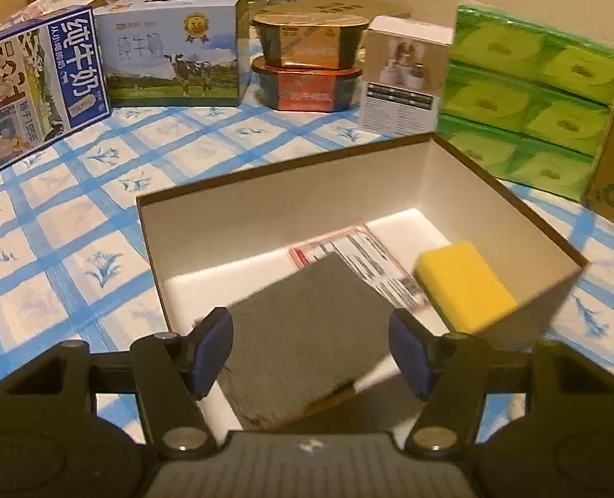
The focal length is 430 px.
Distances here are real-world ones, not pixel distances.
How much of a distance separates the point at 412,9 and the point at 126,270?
112.1cm

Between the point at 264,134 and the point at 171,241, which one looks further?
the point at 264,134

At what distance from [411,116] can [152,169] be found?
41.4 centimetres

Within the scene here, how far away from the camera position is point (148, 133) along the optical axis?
0.679 metres

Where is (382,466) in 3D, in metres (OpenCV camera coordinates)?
(0.011, 0.032, 0.056)

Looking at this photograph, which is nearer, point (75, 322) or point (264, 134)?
point (75, 322)

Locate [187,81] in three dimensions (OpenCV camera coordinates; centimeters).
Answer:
(-22.1, -30.5, 72.1)

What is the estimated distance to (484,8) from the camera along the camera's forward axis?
491 mm

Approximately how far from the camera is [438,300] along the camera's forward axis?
417 mm

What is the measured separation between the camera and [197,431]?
65mm

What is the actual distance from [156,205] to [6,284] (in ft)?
0.793

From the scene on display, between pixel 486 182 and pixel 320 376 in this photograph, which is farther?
pixel 486 182

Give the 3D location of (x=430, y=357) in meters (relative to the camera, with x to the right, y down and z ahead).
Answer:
(0.031, 0.028, 0.102)

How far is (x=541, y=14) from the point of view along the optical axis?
0.863 meters

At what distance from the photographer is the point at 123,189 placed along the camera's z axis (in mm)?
562

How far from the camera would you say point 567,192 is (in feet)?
1.880

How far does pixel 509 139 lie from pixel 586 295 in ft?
0.856

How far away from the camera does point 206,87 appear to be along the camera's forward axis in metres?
0.729

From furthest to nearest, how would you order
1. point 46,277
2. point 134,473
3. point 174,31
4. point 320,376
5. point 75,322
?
point 174,31
point 46,277
point 75,322
point 320,376
point 134,473

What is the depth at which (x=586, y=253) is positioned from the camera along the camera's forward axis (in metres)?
0.490

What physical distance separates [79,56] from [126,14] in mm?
113

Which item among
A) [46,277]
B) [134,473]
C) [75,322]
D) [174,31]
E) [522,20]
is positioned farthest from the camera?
[174,31]

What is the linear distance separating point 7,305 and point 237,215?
292mm
